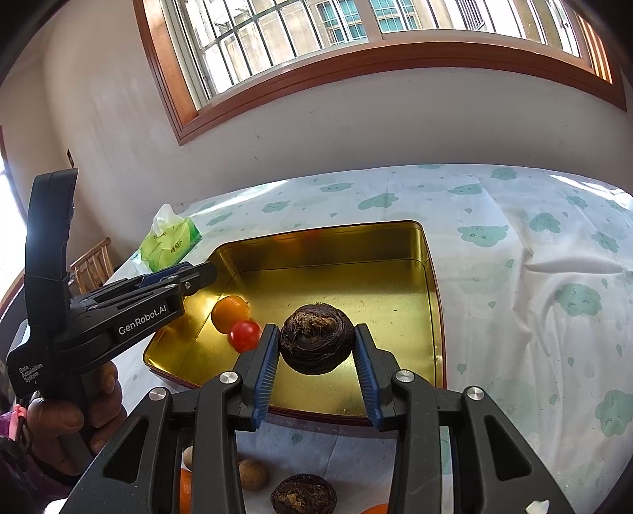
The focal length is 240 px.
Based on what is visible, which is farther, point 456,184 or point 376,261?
point 456,184

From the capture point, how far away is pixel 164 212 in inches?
14.90

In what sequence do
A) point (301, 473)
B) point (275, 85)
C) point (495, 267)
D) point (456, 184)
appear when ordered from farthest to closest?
1. point (275, 85)
2. point (456, 184)
3. point (495, 267)
4. point (301, 473)

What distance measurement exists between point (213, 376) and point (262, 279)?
0.131 meters

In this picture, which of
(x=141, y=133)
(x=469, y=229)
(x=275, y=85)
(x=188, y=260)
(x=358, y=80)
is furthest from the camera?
(x=141, y=133)

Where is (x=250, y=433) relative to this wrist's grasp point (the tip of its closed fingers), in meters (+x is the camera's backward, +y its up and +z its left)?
(-0.018, -0.086, 0.049)

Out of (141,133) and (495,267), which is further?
(141,133)

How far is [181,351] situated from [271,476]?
0.513 ft

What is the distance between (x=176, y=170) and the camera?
0.856 m

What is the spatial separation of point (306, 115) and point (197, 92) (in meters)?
0.562

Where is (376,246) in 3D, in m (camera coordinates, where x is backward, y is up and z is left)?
(-0.242, 0.024, -0.063)

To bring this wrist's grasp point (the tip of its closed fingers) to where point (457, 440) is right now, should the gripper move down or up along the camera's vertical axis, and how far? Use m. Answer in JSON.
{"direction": "down", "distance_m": 0.019}

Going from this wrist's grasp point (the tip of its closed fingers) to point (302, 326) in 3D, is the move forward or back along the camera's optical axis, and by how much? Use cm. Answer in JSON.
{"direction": "back", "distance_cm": 2.0}

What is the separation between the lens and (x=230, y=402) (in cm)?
6.7

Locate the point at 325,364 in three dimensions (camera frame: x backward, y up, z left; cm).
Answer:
(-10.5, -4.3, -0.5)

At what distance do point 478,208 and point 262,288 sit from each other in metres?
0.310

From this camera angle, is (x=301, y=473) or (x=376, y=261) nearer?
(x=301, y=473)

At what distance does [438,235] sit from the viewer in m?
0.261

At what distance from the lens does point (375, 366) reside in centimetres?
8.1

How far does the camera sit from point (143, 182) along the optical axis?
0.997m

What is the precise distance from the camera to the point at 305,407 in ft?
0.516

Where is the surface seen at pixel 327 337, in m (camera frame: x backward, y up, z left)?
(-0.105, -0.030, -0.006)

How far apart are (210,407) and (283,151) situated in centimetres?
71.2

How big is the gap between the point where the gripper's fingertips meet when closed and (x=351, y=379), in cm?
6.3

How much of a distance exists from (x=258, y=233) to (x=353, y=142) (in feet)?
1.210

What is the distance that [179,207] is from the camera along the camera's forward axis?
1.013 m

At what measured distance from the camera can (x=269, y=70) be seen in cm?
57.8
